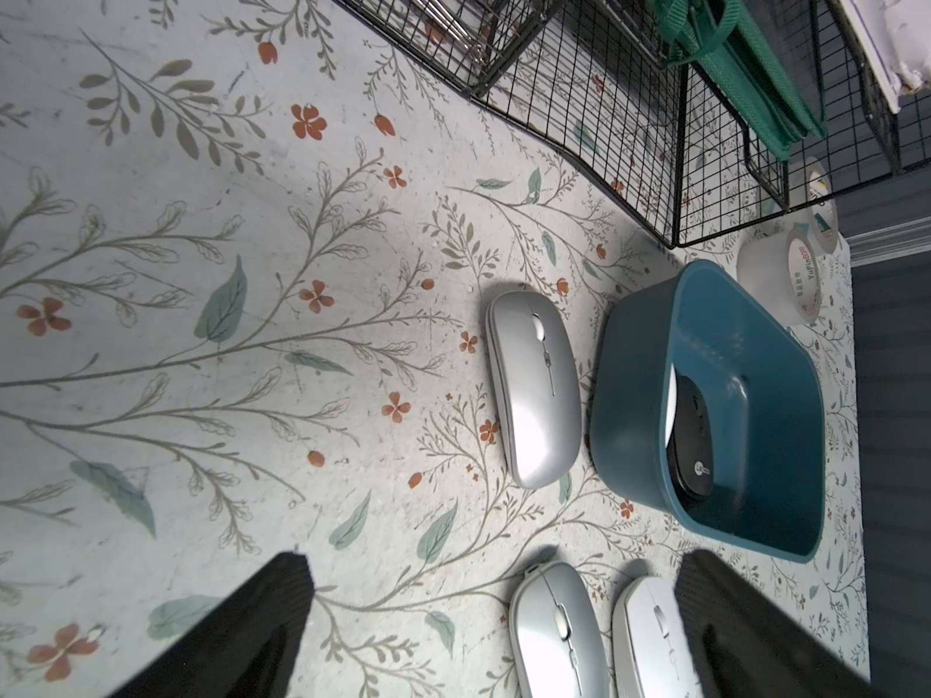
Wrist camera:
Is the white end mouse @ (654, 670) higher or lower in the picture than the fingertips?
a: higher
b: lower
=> b
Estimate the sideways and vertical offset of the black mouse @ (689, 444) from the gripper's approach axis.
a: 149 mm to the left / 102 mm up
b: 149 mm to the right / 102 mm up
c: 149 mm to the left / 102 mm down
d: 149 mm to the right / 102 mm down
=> d
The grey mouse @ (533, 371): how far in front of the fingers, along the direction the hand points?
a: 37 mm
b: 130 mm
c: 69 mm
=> b
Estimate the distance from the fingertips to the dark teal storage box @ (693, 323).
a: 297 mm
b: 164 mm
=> a
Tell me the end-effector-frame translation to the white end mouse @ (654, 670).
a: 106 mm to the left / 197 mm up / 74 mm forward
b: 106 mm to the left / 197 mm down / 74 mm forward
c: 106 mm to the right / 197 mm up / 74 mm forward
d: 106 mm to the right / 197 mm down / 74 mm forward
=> d
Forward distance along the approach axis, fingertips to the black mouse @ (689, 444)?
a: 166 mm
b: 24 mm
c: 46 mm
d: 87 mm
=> a
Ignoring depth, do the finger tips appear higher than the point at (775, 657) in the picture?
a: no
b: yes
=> b
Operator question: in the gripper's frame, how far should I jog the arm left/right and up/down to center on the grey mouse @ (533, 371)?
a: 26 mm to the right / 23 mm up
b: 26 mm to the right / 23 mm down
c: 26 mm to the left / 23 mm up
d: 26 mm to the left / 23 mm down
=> b
